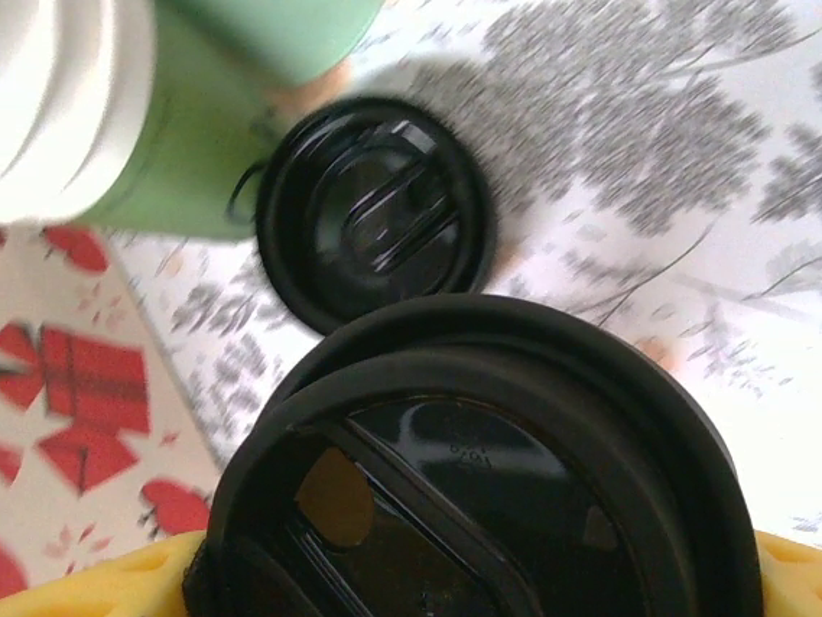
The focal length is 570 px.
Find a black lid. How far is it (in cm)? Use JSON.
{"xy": [376, 217], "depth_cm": 21.7}
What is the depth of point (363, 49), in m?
0.243
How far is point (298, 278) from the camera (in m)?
0.215
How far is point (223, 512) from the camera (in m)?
0.087
